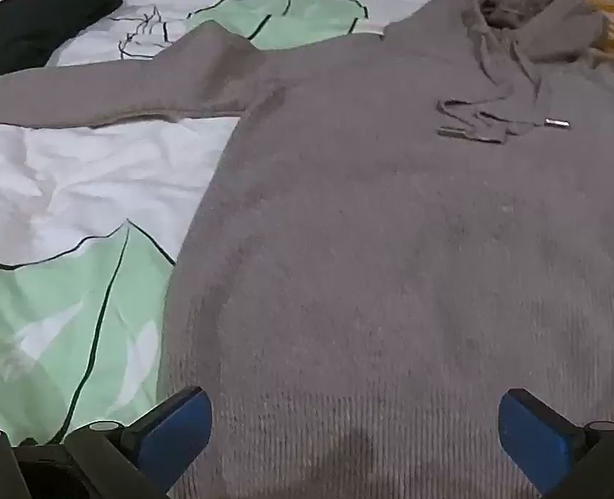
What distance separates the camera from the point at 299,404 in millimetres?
235

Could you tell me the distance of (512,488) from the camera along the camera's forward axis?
0.657 feet

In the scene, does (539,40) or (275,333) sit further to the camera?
(539,40)

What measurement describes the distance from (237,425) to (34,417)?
10.5 cm

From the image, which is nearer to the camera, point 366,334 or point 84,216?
point 366,334

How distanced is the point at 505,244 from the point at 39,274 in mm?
284

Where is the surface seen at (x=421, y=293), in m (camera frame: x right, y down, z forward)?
(0.060, 0.023, 0.277)

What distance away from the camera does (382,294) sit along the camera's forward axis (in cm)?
27.7

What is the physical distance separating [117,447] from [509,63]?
47.2 centimetres

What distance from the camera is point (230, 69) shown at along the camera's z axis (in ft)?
1.468

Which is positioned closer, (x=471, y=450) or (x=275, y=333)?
(x=471, y=450)

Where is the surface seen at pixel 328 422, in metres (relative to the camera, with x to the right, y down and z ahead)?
(0.009, 0.076, 0.229)

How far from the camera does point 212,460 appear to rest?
0.219 meters

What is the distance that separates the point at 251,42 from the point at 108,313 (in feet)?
1.037

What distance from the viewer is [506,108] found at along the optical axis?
406mm

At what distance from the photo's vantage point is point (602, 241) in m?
0.294

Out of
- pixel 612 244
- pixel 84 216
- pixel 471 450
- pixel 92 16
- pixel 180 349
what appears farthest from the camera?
pixel 92 16

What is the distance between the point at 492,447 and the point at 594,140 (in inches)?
10.92

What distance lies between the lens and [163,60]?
46.1 cm

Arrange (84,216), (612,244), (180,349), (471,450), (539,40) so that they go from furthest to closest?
1. (539,40)
2. (84,216)
3. (612,244)
4. (180,349)
5. (471,450)

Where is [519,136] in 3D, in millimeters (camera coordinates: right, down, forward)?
(160, -87, 377)

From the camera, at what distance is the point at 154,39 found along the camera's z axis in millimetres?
552

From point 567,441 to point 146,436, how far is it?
0.088m
